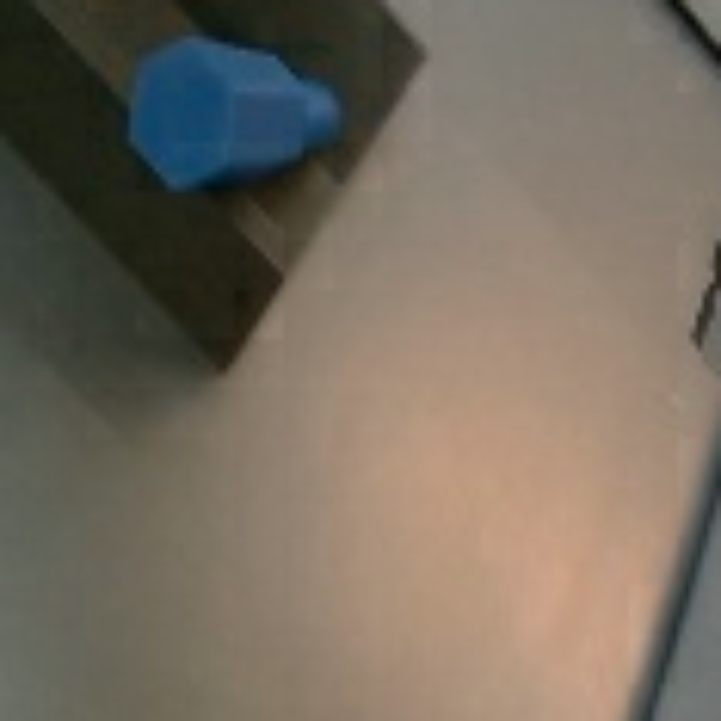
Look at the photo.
Operator: Please determine whether the surface at (471, 323) is closer to the camera than the surface at (372, 699).
Robot: nope
Operator: Does the camera see the surface at (268, 120) from a shorter distance than the surface at (397, 693)?
Robot: yep
Operator: How much distance separates the camera from the surface at (342, 218)? Measure in cm.
Robot: 29.8 cm
Operator: Estimate the camera's range to the surface at (323, 218). Measure in cm.
Robot: 28.7 cm
Operator: From the surface at (305, 237), how far is the surface at (372, 699)? Measure in cm.
Robot: 9.9 cm
Operator: Now find how far the surface at (268, 120) is from the surface at (323, 218). Measure in cm.
Robot: 7.4 cm
Operator: the camera and the surface at (305, 237) less than 10 cm apart?
Robot: nope
